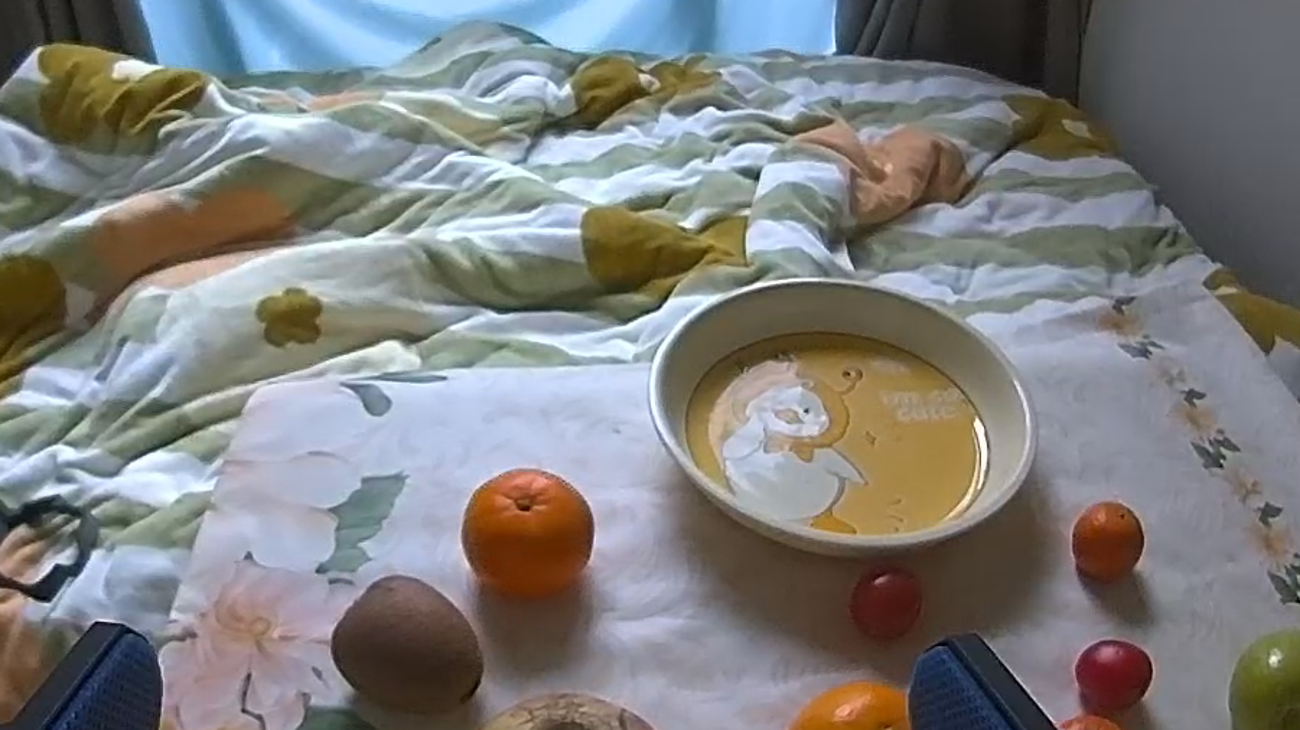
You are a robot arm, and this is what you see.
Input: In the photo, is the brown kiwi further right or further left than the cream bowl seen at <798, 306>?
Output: left
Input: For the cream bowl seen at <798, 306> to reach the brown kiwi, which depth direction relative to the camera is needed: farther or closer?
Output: closer
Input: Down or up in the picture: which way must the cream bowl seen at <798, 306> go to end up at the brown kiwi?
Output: down
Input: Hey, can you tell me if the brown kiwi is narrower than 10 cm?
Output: yes
